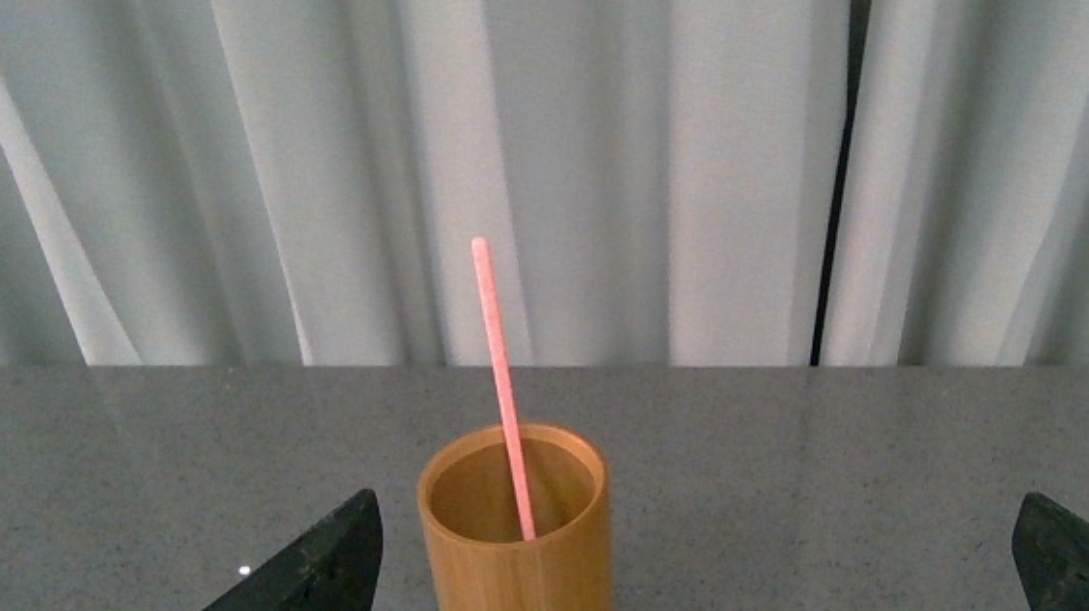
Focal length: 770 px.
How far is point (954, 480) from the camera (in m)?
0.522
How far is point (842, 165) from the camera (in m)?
0.598
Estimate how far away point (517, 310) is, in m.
0.621
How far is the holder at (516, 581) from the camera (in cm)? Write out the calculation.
Real span ≈ 7.6 cm
Edge pixels: (435, 584), (611, 578)
Apparent span = √((611 - 435)² + (584 - 578)²) = 176 px
Distance from the camera = focal length × real span / apparent span = 770 × 7.6 / 176 = 33.2 cm
